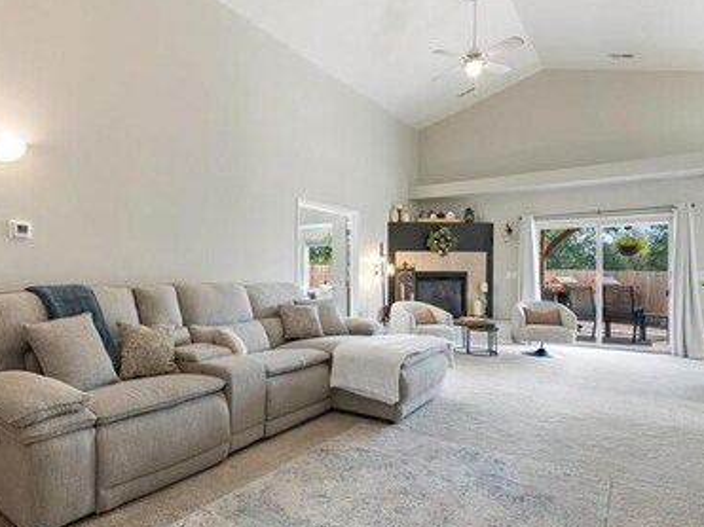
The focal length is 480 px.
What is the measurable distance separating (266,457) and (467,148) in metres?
7.07

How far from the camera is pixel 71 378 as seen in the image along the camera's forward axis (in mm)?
2374

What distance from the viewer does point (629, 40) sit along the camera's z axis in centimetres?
663

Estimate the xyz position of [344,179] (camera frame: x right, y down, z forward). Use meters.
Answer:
(-0.18, -1.18, 6.84)

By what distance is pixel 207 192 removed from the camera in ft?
14.6

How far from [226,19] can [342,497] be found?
4397 millimetres

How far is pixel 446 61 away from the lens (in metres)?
7.03

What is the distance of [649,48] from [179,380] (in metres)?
7.03

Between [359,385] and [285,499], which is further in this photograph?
[359,385]

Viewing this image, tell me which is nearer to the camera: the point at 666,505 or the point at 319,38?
the point at 666,505

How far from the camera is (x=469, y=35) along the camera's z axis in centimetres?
634

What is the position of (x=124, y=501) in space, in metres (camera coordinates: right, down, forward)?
(-1.14, 1.19, 2.18)

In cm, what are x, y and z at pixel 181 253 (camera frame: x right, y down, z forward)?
(-158, -9, 414)

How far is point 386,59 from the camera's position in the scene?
21.2 ft

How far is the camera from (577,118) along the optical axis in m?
8.06

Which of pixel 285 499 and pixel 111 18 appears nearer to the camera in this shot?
pixel 285 499

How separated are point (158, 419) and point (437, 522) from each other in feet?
4.78

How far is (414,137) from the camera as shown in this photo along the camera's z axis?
29.7ft

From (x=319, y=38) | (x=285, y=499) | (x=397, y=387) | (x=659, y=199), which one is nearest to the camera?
(x=285, y=499)

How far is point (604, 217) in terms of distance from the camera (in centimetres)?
813

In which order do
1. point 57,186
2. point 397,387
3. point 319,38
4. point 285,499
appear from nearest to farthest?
point 285,499 → point 57,186 → point 397,387 → point 319,38

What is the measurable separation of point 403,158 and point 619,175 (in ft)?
10.1

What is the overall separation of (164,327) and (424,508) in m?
1.96
